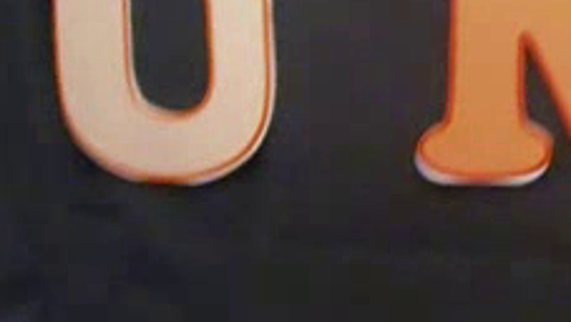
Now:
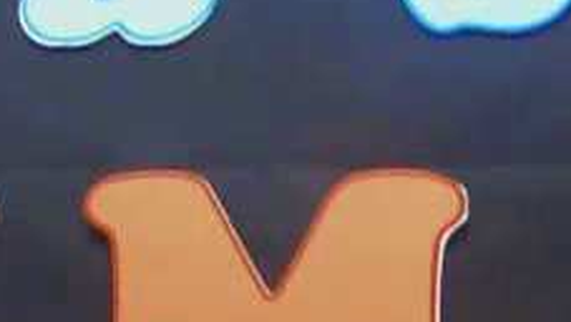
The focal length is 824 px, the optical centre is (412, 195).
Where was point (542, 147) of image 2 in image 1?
out of view
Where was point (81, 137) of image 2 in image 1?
out of view
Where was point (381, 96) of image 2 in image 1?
out of view
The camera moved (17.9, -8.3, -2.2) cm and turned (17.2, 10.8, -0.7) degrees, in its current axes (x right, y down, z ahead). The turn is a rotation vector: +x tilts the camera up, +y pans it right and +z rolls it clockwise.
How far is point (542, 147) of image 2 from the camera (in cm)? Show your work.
Same point in image 1: out of view, so can't triangulate
Depth ~ 73.6 cm
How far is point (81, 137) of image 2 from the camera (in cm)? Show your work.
Same point in image 1: out of view, so can't triangulate
Depth ~ 76.9 cm
